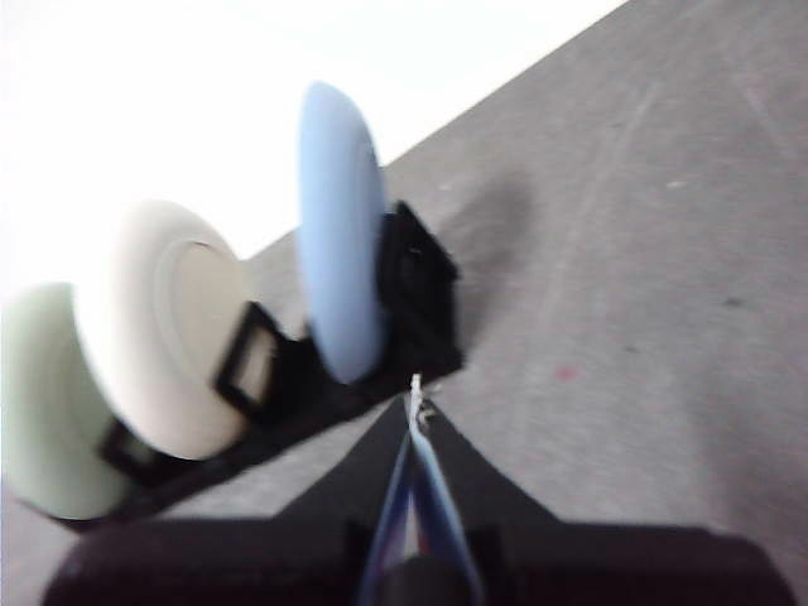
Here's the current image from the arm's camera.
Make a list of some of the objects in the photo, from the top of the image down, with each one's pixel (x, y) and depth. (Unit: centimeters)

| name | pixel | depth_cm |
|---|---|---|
| white plate | [341, 184] | 30.6 |
| white plate | [166, 297] | 38.0 |
| white plate | [54, 415] | 42.7 |

